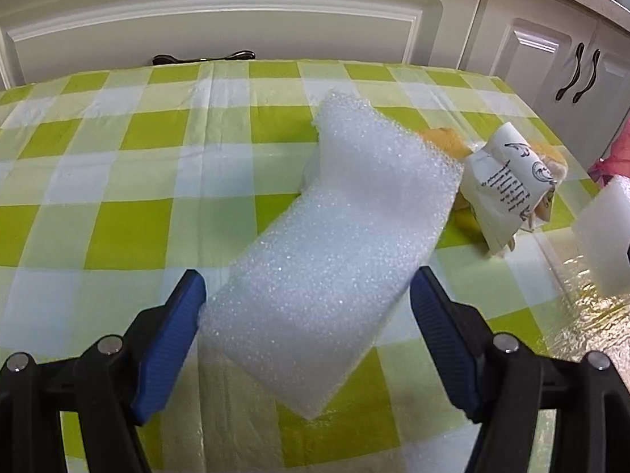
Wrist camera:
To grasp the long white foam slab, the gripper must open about 5.2 centimeters.
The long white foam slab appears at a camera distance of 11.7 centimeters.
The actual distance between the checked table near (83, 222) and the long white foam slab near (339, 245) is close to 18.8 centimeters.
